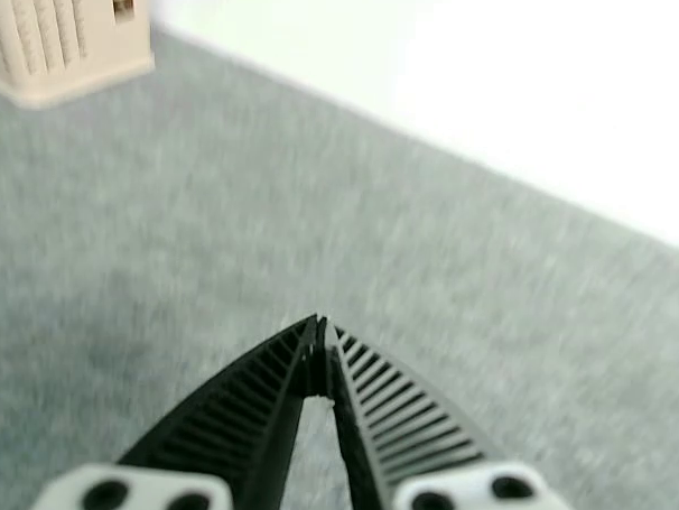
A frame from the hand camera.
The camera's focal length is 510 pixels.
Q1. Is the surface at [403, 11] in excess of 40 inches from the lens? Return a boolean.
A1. false

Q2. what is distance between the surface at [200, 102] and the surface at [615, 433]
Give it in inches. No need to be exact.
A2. 16 inches

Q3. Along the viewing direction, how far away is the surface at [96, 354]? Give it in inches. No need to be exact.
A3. 11 inches

